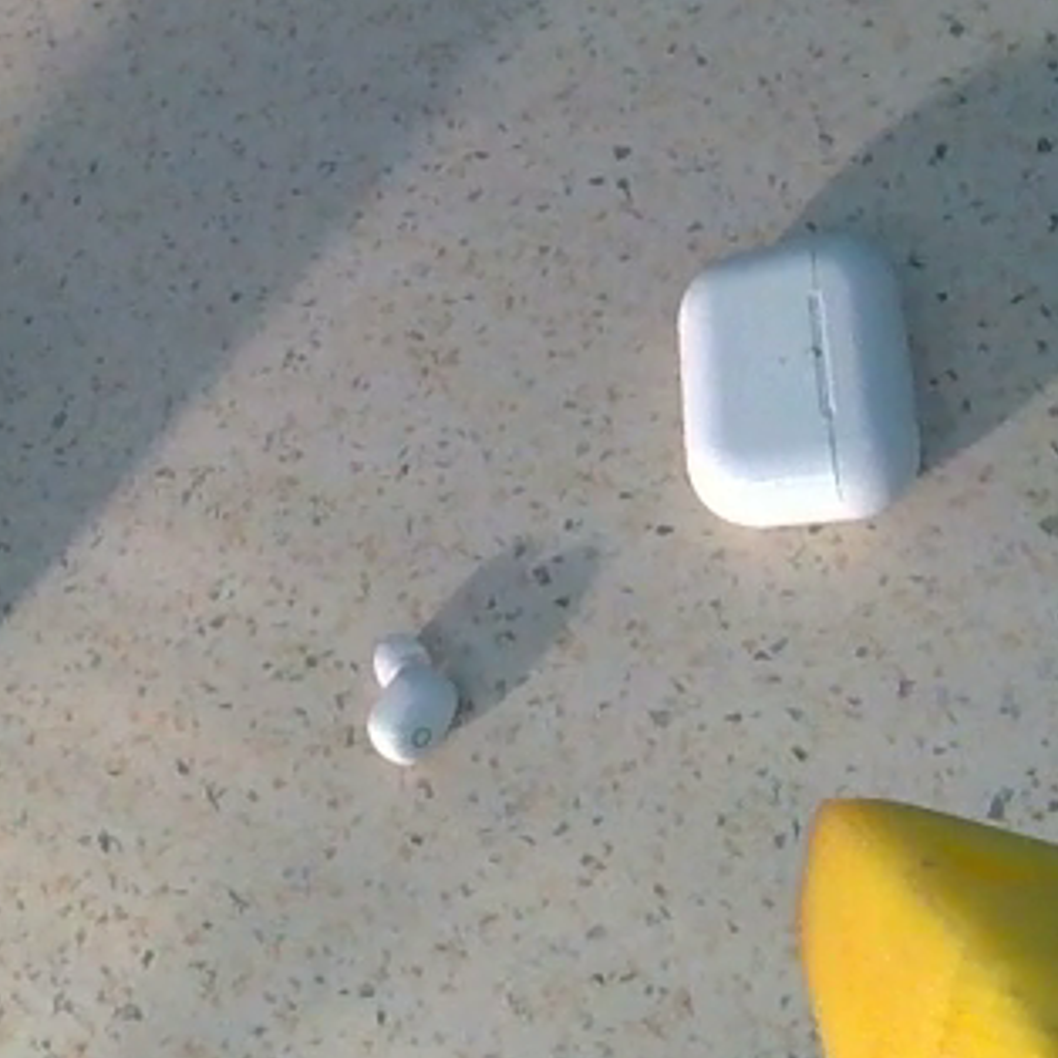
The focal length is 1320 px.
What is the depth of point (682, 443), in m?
0.285
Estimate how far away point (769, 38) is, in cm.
31.3
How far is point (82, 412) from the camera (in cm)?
37.1
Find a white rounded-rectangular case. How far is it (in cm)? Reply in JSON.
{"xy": [800, 379], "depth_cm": 25.6}
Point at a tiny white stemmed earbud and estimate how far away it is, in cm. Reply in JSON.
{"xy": [409, 705], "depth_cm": 27.7}
